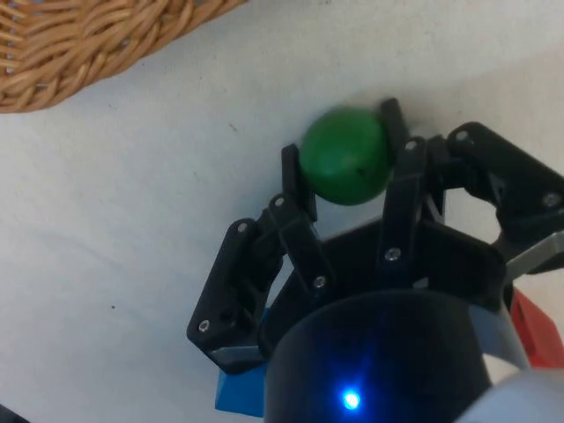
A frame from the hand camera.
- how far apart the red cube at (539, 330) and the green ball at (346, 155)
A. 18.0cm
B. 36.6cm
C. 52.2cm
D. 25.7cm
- A.
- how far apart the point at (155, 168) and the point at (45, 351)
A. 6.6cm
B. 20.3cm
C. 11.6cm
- B.
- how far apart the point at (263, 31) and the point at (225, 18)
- 1.7cm
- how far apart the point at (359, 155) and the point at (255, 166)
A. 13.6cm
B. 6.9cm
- B.
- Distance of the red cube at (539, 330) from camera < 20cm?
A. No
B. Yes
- A.
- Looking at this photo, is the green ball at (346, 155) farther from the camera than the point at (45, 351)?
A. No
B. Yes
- A.
